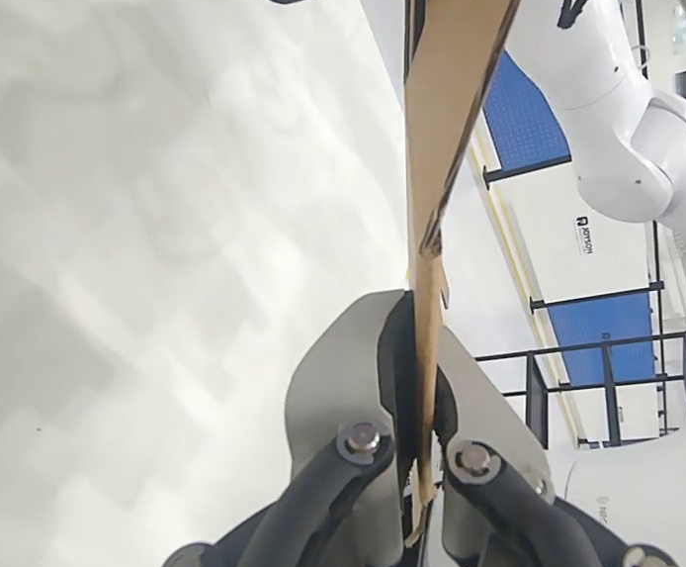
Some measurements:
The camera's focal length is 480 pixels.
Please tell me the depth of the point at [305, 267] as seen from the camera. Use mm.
Roughly 410 mm from the viewpoint.

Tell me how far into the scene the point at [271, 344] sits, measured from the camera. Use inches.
Somewhere near 14.0 in.

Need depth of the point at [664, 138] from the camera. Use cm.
37.5 cm or so.

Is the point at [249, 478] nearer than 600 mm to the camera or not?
yes

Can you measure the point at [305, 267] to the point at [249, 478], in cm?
approx 17.5 cm

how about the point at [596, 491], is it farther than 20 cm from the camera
yes

